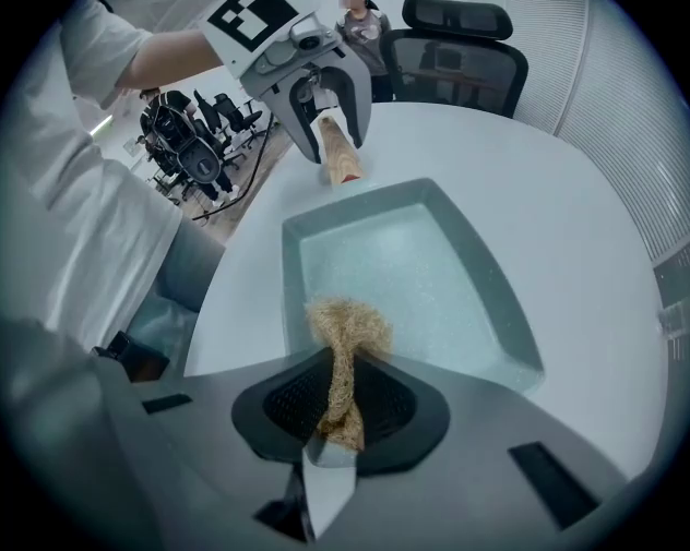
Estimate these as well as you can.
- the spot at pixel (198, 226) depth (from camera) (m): 0.277
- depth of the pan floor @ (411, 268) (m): 0.135
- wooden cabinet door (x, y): no wooden cabinet door visible
